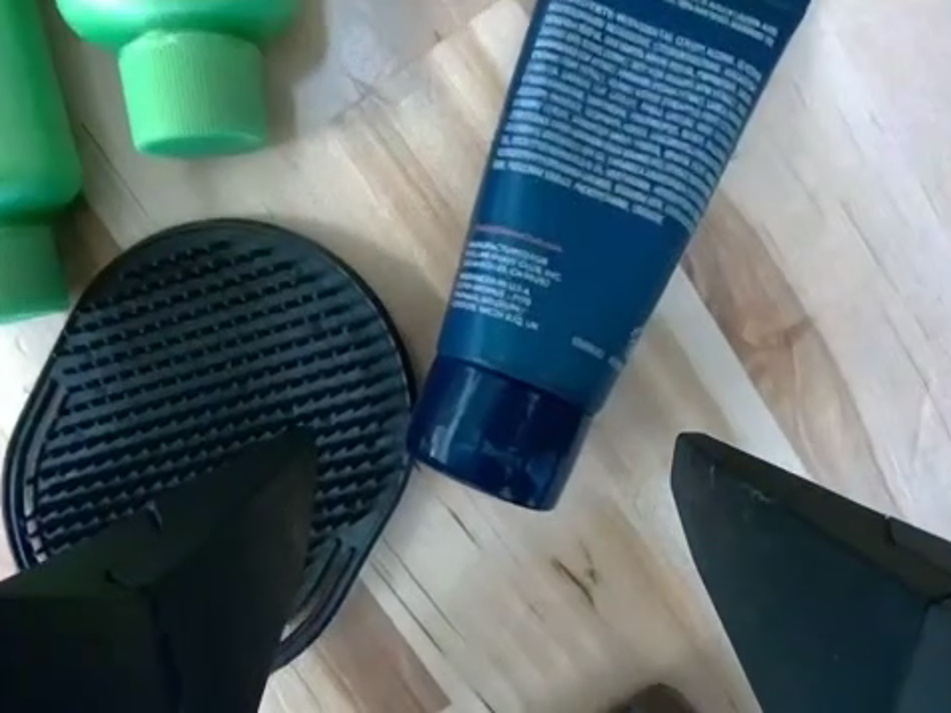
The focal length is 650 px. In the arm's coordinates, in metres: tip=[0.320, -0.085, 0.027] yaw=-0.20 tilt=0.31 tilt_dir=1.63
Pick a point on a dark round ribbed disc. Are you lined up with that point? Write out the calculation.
Dark round ribbed disc: pixel (226, 346)
Where the gripper would land: (497, 472)
Offset right in the image ~ -0.053 m
Offset up in the image ~ 0.021 m
Image right, in the arm's axes = (cos(yaw), sin(yaw)) = (cos(-0.20), sin(-0.20)) = (0.980, -0.199)
Image up, in the arm's axes = (-sin(yaw), cos(yaw)) = (0.199, 0.980)
Move = offset right * image right + offset up * image up = -0.053 * (0.980, -0.199) + 0.021 * (0.199, 0.980) = (-0.048, 0.031) m
Goal = tip + move = (0.320, -0.085) + (-0.048, 0.031) = (0.272, -0.054) m
Length of the move = sqrt((-0.048)**2 + 0.031**2) = 0.057 m
Lined up (within 0.02 m)? 0.057 >= 0.02, so no
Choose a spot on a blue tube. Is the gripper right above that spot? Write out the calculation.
Blue tube: pixel (644, 64)
Where the gripper would land: (497, 472)
Offset right in the image ~ 0.024 m
Offset up in the image ~ 0.069 m
Image right, in the arm's axes = (cos(yaw), sin(yaw)) = (cos(-0.20), sin(-0.20)) = (0.980, -0.199)
Image up, in the arm's axes = (-sin(yaw), cos(yaw)) = (0.199, 0.980)
Move = offset right * image right + offset up * image up = 0.024 * (0.980, -0.199) + 0.069 * (0.199, 0.980) = (0.037, 0.063) m
Goal = tip + move = (0.320, -0.085) + (0.037, 0.063) = (0.357, -0.022) m
Length of the move = sqrt(0.037**2 + 0.063**2) = 0.073 m
Lined up (within 0.02 m)? 0.073 >= 0.02, so no
